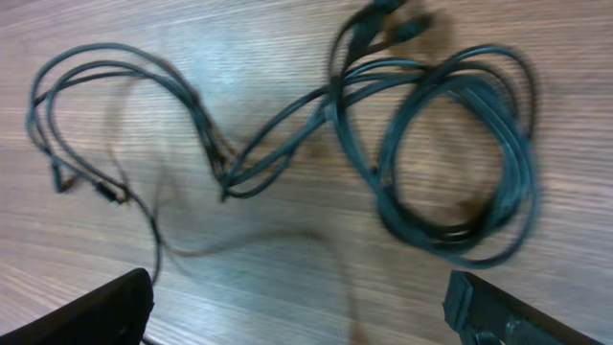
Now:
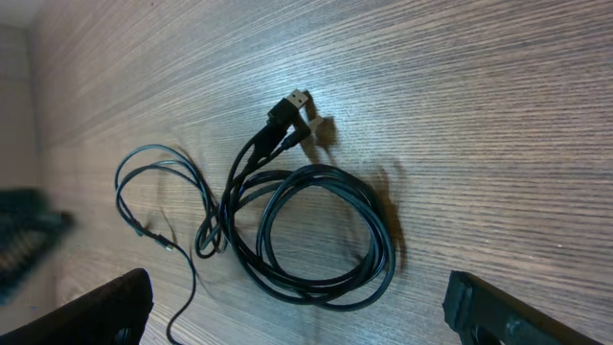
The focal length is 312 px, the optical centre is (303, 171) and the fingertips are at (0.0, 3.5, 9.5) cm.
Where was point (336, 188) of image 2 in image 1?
[477, 98]
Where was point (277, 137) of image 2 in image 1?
[378, 25]
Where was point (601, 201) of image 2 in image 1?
out of view
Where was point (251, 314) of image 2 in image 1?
[260, 294]
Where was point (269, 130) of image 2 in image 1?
[379, 8]
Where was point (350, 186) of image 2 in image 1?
[494, 98]
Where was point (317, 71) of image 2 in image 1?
out of view
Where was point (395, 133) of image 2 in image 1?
[550, 40]
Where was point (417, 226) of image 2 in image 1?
[568, 161]
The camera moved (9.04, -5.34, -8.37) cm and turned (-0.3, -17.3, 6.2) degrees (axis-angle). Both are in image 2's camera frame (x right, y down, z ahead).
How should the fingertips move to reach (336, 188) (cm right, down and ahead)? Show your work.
In image 1: (477, 98)
Lens distortion: small
With the camera's turn undone = (477, 98) rotated by (0.3, 17.3, -6.2) degrees = (619, 48)
Disparity in x = 619 - 336 = 283 px
Pixels from centre = 619 - 303 = 316 px
Depth = (focal length * move right - pixels from centre * move ahead) / disparity = (312 * 9.04 - 316 * (-8.37)) / 283 = (2820.48 - (-2644.92)) / 283 = 5465.4 / 283 = 19.3 cm
Right of the camera = (x - centre x) * depth / focal length = (336 - 303) * 19.3 / 312 = 2.0 cm
Down from the camera = (y - centre y) * depth / focal length = (188 - 171) * 19.3 / 312 = 1.1 cm
Offset = (right, down, depth) - fingertips = (2.0, 1.1, 19.3) - (0.0, 3.5, 9.5) = (2.0, -2.4, 9.8) cm
Between the fingers? no
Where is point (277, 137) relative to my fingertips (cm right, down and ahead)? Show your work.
In image 1: (378, 25)
Lens distortion: small
With the camera's turn undone = (378, 25) rotated by (0.3, 17.3, -6.2) degrees = (470, -9)
Disparity in x = 470 - 277 = 193 px
Pixels from centre = 470 - 303 = 167 px
Depth = (focal length * move right - pixels from centre * move ahead) / disparity = (312 * 9.04 - 167 * (-8.37)) / 193 = (2820.48 - (-1397.79)) / 193 = 4218.27 / 193 = 21.9 cm
Right of the camera = (x - centre x) * depth / focal length = (277 - 303) * 21.9 / 312 = -1.8 cm
Down from the camera = (y - centre y) * depth / focal length = (137 - 171) * 21.9 / 312 = -2.4 cm
Offset = (right, down, depth) - fingertips = (-1.8, -2.4, 21.9) - (0.0, 3.5, 9.5) = (-1.8, -5.9, 12.4) cm
Between the fingers? no
